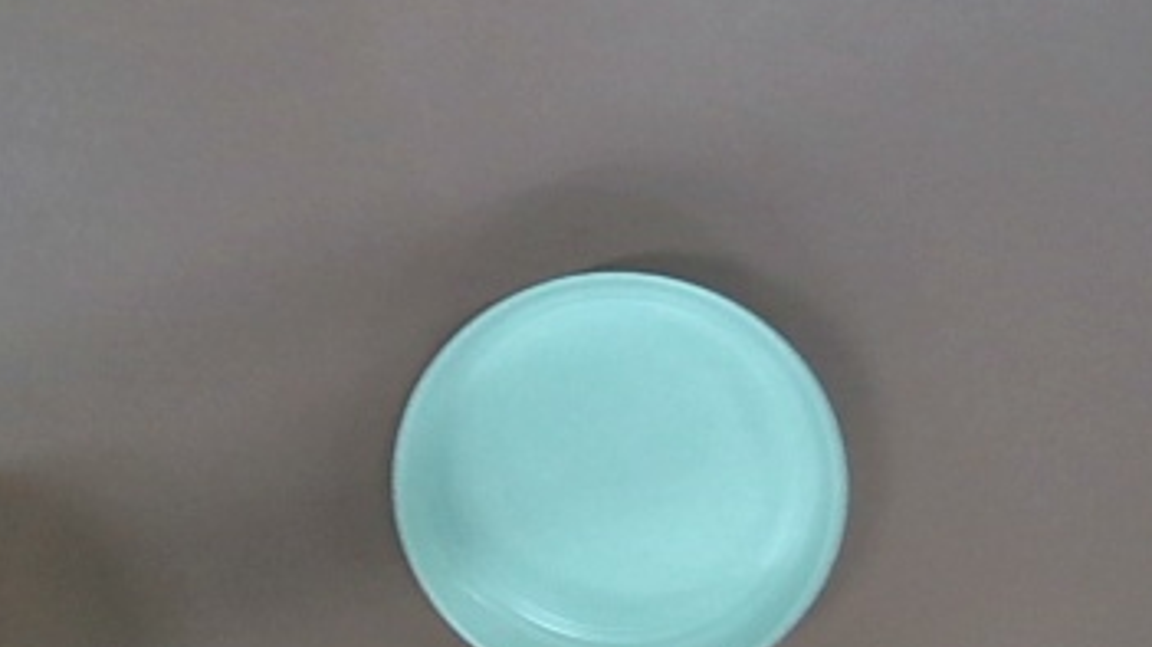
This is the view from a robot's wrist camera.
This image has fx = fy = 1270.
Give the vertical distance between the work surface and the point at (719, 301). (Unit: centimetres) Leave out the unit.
2.0

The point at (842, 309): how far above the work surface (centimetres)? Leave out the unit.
0.0

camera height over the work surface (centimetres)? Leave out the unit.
56.0

